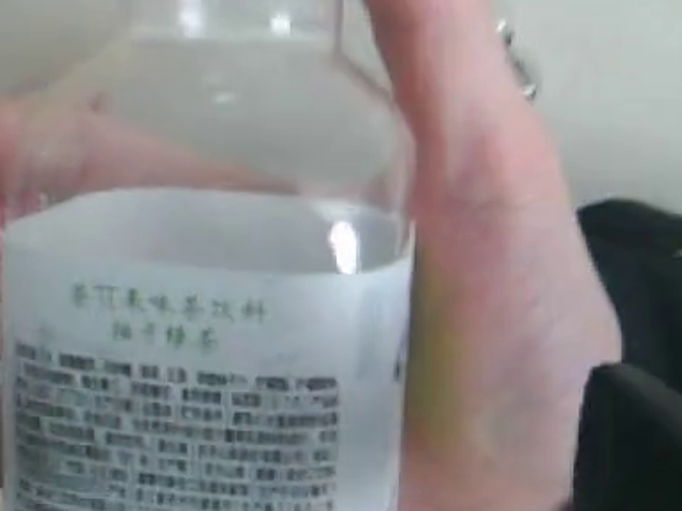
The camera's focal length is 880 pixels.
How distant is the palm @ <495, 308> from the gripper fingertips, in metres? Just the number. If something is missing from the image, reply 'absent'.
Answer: 0.041
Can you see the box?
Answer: no
